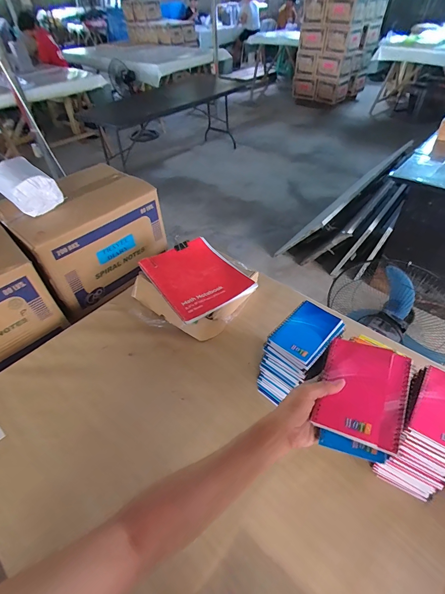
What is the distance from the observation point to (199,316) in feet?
2.503

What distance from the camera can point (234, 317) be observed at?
2.871ft

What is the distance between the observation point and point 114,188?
3.542 ft

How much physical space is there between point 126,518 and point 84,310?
0.829 meters

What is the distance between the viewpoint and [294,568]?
1.630ft

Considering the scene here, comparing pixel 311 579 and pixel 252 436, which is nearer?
pixel 252 436

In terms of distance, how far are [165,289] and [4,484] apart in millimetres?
519

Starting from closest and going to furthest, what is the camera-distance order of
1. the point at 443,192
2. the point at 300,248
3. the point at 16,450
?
the point at 16,450 → the point at 443,192 → the point at 300,248

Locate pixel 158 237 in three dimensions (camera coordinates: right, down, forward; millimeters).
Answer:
(-245, -227, 1180)

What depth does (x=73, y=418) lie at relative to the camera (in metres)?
0.674

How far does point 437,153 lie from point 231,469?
9.092 ft

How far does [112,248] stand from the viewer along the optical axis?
105.8 centimetres

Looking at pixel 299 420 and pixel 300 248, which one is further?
pixel 300 248

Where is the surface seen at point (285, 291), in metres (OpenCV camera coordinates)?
(0.184, -0.017, 0.909)

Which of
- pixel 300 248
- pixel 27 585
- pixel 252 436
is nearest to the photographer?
pixel 27 585

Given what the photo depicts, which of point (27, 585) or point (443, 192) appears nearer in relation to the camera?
point (27, 585)

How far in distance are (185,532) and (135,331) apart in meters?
0.559

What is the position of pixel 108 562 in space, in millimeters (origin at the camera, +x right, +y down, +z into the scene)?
(-110, 257, 300)

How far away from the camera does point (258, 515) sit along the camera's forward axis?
53.7 cm

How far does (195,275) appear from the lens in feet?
2.873

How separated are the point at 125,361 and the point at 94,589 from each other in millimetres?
520

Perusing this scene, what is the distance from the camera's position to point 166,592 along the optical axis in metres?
0.477

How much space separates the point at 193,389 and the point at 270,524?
296 mm
